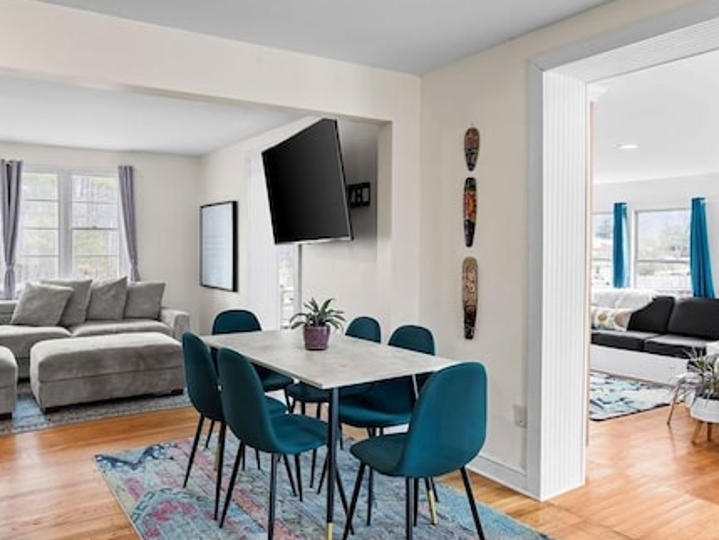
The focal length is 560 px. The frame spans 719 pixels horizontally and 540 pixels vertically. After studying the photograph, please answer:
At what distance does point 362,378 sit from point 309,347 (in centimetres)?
67

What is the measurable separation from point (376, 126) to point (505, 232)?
125 centimetres

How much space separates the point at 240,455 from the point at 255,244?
3.30 metres

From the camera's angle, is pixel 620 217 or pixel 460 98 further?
pixel 620 217

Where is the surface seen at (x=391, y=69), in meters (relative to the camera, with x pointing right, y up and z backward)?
(0.20, 1.31, -3.68)

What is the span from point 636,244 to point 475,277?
255 inches

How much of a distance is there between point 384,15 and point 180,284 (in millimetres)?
5100

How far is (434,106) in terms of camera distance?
3.72m

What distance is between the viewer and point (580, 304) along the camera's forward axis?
3.28 meters

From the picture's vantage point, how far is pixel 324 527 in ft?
8.78

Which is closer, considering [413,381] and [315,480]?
[413,381]

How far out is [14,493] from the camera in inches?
115

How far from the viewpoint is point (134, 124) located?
5.12 meters

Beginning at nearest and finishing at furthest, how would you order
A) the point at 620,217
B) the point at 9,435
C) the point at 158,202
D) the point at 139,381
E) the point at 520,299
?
the point at 520,299, the point at 9,435, the point at 139,381, the point at 158,202, the point at 620,217

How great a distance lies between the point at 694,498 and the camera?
318 centimetres

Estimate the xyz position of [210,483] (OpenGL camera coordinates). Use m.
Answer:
(-0.83, -1.19, -3.11)

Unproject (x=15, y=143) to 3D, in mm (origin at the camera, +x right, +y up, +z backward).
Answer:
(-3819, 1406, -5966)

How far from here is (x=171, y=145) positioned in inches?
242

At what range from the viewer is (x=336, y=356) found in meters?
2.75

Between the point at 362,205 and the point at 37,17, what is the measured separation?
7.58 feet

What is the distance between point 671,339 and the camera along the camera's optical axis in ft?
20.3

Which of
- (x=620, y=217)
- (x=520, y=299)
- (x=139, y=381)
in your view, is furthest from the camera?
(x=620, y=217)
